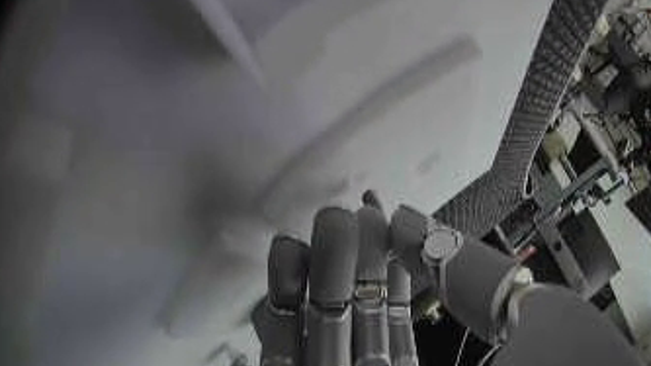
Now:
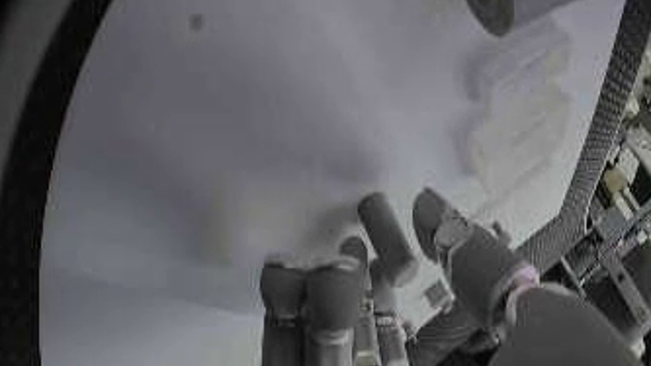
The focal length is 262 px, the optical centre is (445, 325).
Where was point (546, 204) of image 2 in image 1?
[469, 150]
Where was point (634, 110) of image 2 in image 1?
[577, 77]
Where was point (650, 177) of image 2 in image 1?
[592, 144]
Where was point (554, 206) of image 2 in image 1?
[482, 156]
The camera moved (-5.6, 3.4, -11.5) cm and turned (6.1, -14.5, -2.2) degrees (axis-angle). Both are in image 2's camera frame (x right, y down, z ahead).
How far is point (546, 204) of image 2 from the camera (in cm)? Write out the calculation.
Match in image 1: (469, 150)
Lens distortion: too large to triangulate
Depth by eye ~ 30.1 cm
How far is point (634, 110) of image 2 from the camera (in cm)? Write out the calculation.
Match in image 1: (577, 77)
Lens distortion: too large to triangulate
Depth by eye ~ 148.0 cm
